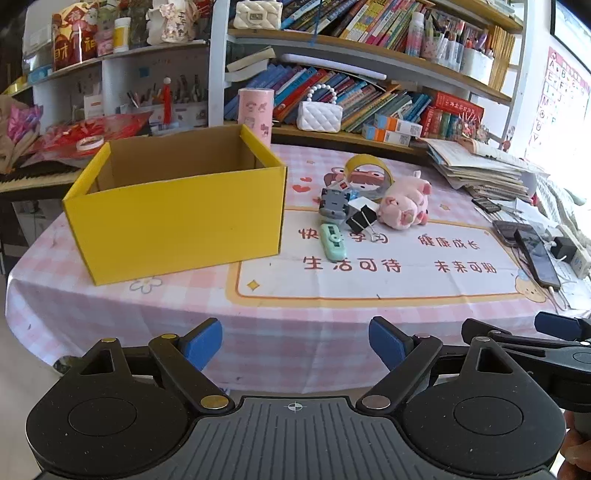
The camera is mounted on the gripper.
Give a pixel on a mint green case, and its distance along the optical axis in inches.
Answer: (333, 242), 14.3 inches
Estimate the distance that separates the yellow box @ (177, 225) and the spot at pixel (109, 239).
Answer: 3.1 inches
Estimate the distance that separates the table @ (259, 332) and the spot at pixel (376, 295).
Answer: 5.6 inches
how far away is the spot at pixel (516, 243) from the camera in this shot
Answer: 18.0 inches
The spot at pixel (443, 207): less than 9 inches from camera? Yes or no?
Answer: no
